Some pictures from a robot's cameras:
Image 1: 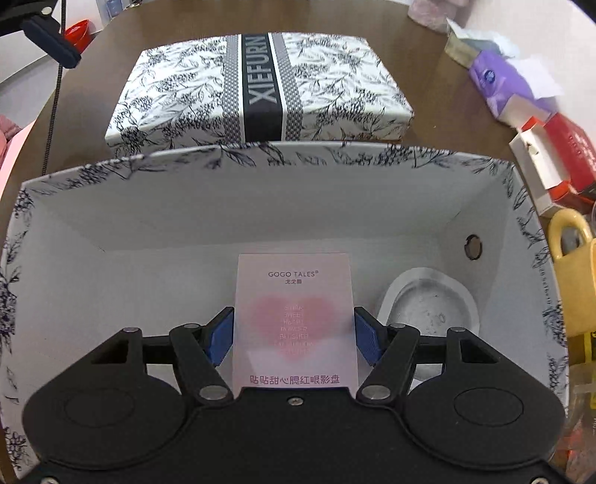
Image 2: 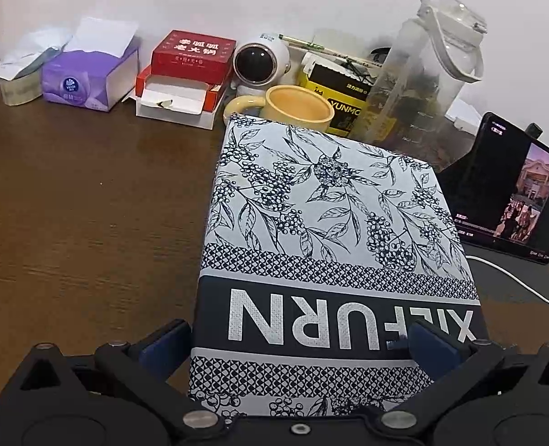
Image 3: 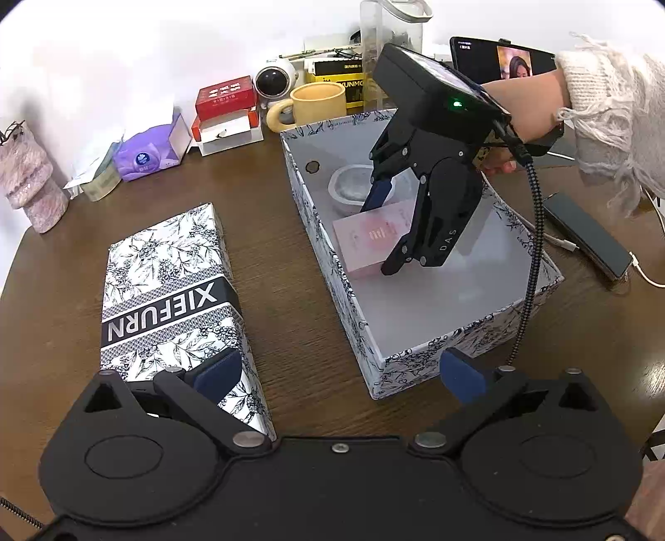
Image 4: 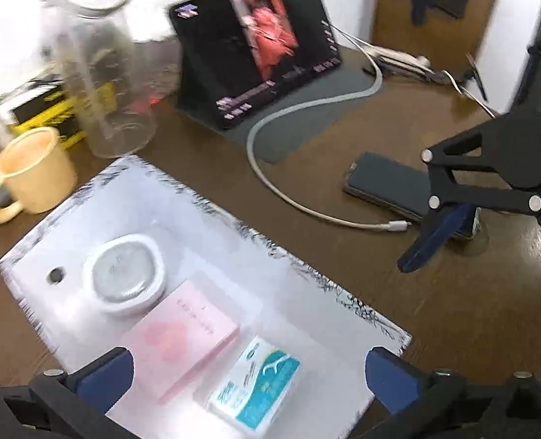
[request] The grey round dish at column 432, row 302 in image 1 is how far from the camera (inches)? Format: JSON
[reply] {"value_in": 7.3}
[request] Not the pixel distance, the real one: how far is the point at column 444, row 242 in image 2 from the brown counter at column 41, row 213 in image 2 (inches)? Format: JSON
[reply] {"value_in": 14.6}
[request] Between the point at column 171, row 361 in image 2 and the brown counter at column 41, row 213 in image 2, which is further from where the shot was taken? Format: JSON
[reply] {"value": "brown counter at column 41, row 213 in image 2"}
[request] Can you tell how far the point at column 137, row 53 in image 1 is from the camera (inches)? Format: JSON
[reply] {"value_in": 10.9}
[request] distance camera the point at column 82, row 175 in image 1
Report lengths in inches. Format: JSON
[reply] {"value_in": 4.1}
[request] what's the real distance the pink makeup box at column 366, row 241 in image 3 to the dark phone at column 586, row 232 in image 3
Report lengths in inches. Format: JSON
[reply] {"value_in": 12.3}
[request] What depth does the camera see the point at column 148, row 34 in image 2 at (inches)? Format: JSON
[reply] {"value_in": 17.2}
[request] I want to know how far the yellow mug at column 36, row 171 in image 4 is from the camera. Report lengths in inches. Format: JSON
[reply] {"value_in": 14.1}
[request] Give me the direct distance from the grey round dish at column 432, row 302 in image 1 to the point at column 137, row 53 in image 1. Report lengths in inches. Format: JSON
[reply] {"value_in": 19.3}
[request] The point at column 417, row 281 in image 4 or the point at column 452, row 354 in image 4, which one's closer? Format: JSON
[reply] {"value": "point at column 452, row 354 in image 4"}
